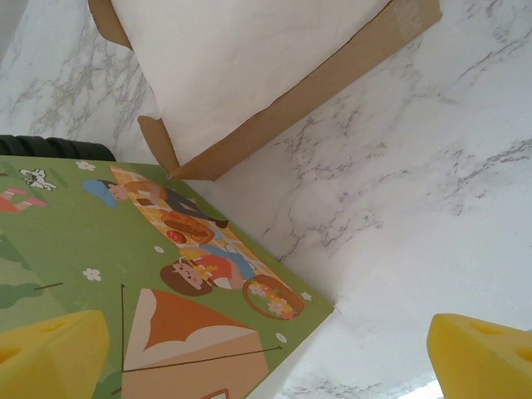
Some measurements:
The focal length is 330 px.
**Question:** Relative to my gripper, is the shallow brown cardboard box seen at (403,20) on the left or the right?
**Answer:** right

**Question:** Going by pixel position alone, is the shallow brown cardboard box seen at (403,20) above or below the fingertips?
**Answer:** above

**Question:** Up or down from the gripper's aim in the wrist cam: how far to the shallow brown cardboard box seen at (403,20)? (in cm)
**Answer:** 8.8 up

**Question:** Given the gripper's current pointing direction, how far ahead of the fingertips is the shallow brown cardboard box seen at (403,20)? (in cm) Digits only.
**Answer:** 13.7

